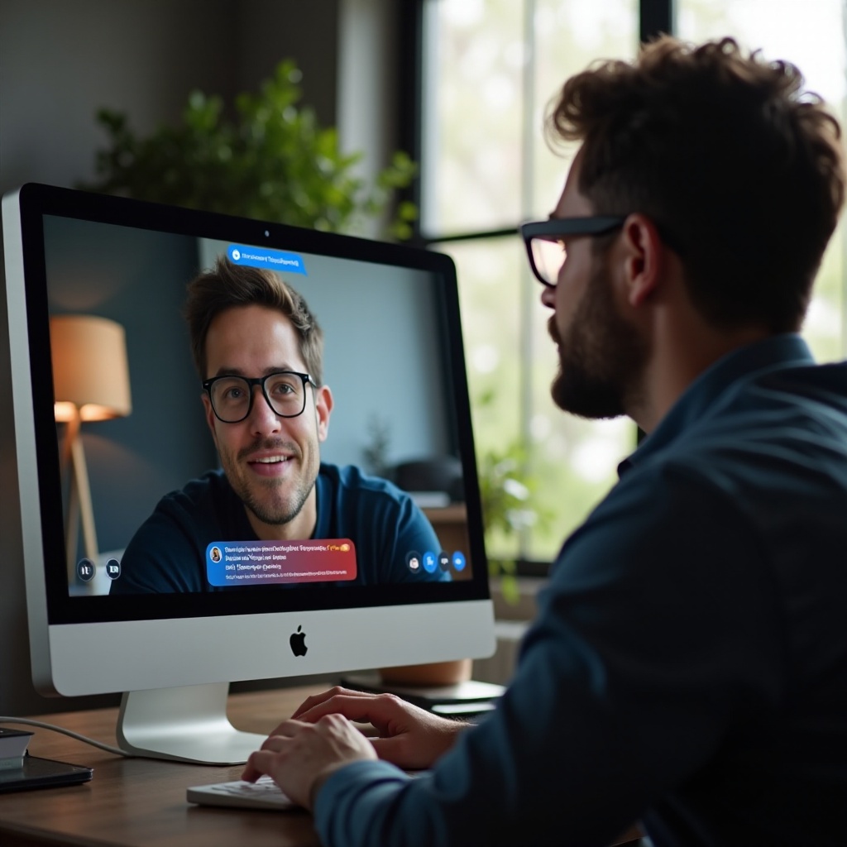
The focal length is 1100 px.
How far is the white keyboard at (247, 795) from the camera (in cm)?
101.1
